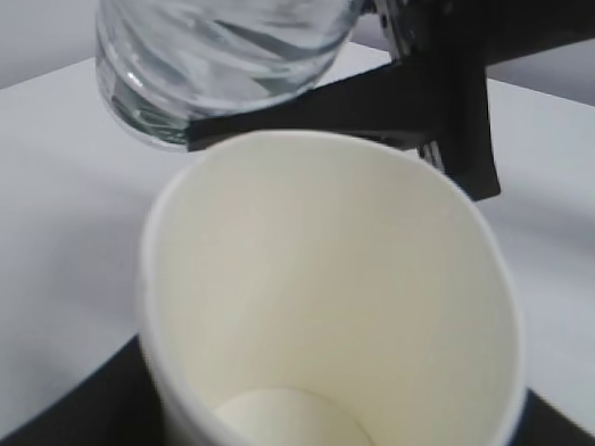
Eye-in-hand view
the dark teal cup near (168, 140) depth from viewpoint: Can't see any dark teal cup.
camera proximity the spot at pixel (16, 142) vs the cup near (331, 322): The cup near (331, 322).
